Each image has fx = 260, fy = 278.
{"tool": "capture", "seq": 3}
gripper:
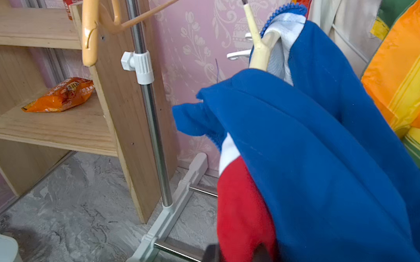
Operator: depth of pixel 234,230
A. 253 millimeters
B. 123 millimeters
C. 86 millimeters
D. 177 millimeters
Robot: C
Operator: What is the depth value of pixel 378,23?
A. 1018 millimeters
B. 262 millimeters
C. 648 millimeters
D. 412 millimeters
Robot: B
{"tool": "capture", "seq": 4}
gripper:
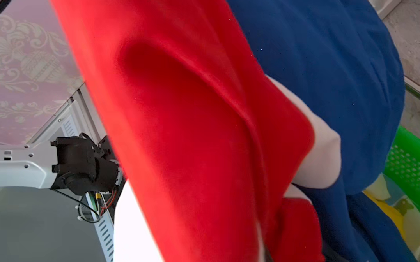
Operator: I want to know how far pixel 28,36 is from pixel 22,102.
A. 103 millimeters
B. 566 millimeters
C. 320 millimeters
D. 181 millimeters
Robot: D
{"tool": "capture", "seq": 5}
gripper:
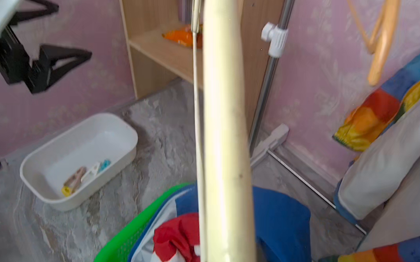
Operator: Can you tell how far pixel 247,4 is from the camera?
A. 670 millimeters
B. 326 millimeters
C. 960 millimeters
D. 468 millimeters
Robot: D
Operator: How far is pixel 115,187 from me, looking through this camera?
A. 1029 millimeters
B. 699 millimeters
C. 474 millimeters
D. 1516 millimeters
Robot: B
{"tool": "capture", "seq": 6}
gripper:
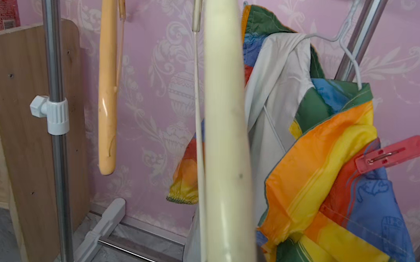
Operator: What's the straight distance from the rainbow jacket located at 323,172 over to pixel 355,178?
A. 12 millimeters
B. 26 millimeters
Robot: B
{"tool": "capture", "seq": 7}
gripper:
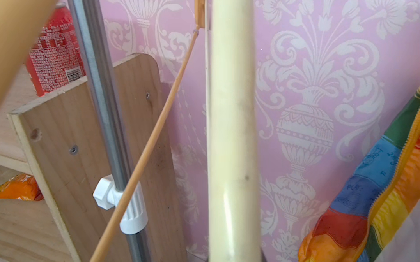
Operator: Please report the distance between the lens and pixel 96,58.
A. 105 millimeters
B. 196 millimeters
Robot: B
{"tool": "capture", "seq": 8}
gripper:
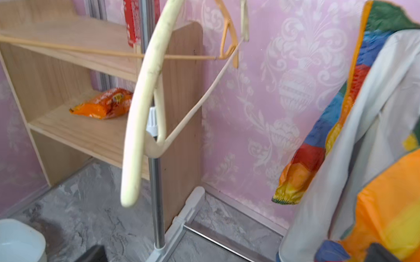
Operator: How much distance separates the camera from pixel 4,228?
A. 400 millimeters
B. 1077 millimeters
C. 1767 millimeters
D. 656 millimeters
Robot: D
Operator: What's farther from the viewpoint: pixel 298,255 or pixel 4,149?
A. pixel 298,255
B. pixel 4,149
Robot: B
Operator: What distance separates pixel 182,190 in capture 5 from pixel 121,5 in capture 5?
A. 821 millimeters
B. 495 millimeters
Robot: B
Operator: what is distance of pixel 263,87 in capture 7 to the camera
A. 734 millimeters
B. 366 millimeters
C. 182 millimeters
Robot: B
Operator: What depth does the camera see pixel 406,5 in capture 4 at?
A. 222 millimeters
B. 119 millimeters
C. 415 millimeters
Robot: C
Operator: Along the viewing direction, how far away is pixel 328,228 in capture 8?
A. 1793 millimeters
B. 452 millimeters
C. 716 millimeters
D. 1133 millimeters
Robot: B
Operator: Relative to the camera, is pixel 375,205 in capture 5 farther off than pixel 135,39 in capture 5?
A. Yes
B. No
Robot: B
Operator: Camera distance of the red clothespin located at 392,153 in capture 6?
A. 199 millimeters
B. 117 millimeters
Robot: A
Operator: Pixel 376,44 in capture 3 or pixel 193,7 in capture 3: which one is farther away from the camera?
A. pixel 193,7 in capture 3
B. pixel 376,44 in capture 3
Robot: A
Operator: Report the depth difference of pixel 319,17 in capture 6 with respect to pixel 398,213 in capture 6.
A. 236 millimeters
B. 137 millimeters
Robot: A
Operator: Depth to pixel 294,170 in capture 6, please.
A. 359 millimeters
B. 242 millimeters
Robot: B
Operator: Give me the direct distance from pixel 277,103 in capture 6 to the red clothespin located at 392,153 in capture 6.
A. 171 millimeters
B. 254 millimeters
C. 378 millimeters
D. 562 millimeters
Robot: A
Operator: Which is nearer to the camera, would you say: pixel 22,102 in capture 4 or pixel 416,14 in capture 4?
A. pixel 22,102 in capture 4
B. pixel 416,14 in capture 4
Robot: B
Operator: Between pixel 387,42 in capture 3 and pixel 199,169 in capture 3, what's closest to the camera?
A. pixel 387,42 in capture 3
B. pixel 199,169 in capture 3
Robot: A
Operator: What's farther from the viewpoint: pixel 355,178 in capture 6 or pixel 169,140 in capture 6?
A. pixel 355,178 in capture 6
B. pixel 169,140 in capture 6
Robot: B
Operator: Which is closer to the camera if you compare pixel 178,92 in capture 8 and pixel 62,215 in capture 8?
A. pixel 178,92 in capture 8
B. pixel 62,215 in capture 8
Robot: A
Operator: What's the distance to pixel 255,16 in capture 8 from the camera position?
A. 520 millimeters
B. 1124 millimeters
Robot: A
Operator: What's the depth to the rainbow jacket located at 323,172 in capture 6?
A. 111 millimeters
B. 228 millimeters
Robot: B
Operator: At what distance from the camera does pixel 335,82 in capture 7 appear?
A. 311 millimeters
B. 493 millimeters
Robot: A
